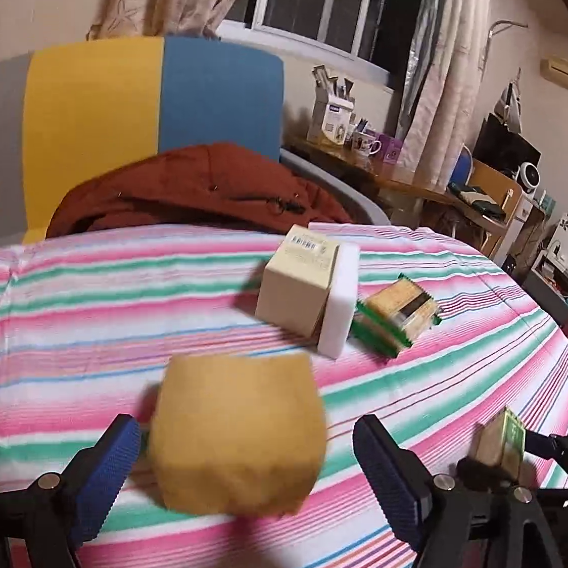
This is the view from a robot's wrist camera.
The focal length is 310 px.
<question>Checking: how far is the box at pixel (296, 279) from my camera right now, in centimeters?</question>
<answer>23 centimeters</answer>
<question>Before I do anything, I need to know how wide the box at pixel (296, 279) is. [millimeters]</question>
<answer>50 millimeters</answer>
